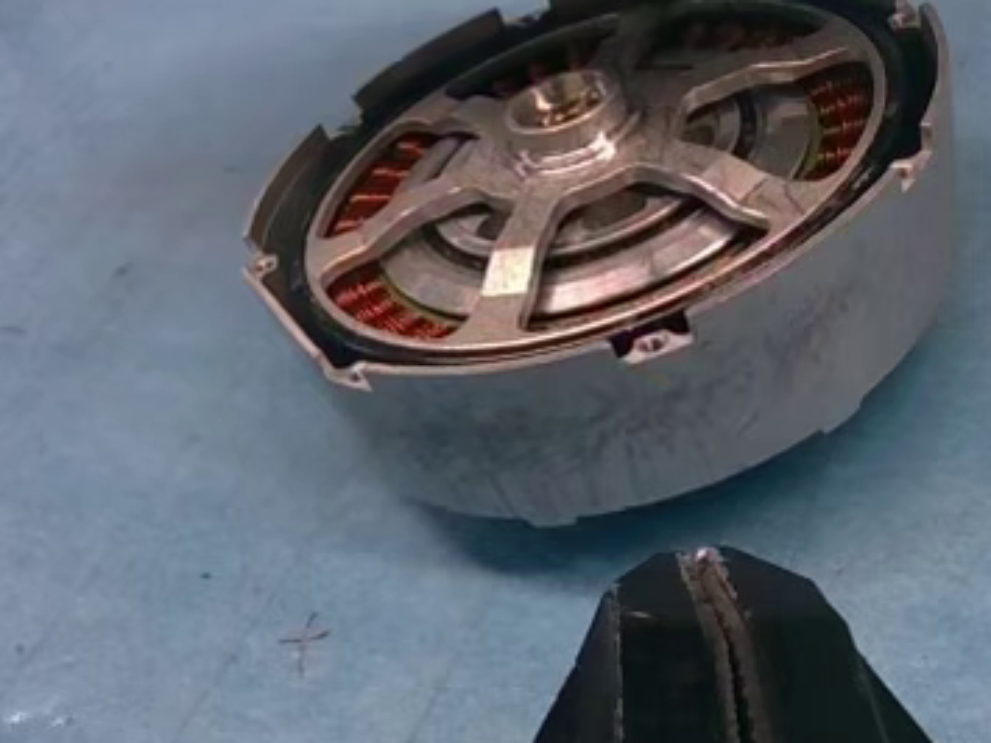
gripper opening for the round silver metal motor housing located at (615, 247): 80 millimetres.
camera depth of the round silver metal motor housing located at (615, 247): 135 millimetres.
